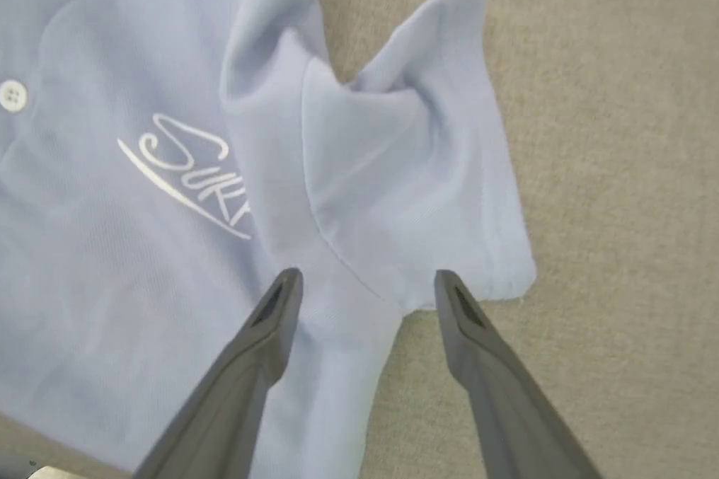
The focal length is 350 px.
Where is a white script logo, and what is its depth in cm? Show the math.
Position in the image: (207, 182)
Opposite edges: (177, 200), (216, 136)
Span in pixels = √((216 − 177)² + (200 − 136)²) = 75 px
Real span ≈ 3.1 cm
Distance from the camera = focal length × real span / span in pixels = 350 × 3.1 / 75 = 14.5 cm
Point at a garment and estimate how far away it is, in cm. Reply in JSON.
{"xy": [157, 161], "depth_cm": 14.0}
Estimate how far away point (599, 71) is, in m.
0.169
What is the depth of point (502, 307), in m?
0.154
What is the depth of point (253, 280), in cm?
14.1
